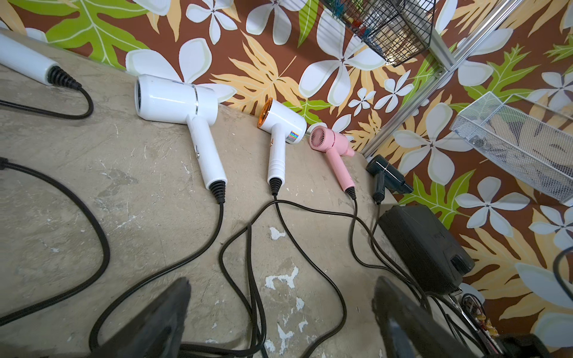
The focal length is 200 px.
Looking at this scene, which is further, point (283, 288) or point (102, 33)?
point (102, 33)

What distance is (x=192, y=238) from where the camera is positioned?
0.251 meters

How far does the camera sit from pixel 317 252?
0.349 meters

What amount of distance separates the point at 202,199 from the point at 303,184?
0.761 feet

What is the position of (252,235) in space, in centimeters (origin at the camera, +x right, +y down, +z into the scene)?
(-4.8, 8.3, 30.1)

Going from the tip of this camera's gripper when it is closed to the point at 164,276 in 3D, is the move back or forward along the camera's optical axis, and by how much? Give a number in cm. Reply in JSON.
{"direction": "forward", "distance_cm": 11.6}

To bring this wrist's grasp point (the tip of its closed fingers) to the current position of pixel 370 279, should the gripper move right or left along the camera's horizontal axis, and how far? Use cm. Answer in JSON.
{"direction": "right", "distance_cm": 16.2}

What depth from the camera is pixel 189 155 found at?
1.098 ft

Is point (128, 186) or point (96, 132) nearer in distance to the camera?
point (128, 186)

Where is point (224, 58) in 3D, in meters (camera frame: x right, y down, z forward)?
(-0.139, -0.254, 0.463)

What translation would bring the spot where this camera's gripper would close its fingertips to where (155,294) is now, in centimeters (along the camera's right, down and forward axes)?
(-12.8, 5.9, 10.3)

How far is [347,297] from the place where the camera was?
0.319m

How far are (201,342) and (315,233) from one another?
0.767 ft

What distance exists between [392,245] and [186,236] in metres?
0.465

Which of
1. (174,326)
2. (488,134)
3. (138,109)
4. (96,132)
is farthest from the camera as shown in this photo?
(488,134)

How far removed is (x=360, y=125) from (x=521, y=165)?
1.425 feet

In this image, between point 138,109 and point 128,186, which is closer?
point 128,186

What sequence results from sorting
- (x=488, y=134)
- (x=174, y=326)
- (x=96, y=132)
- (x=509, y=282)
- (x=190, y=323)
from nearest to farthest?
(x=174, y=326)
(x=190, y=323)
(x=96, y=132)
(x=488, y=134)
(x=509, y=282)

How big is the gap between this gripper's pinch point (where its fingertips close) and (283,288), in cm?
19.9

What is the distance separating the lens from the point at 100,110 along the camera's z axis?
29.9 centimetres

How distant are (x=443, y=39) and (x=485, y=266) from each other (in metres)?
0.631

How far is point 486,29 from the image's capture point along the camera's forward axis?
606 millimetres

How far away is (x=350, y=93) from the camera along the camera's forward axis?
64.9 centimetres

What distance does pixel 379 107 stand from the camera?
73.4 cm

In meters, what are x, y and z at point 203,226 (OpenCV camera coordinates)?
(-0.108, 0.063, 0.268)

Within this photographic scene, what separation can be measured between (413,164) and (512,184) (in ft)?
0.840

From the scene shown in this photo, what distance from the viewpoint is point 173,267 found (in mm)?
217
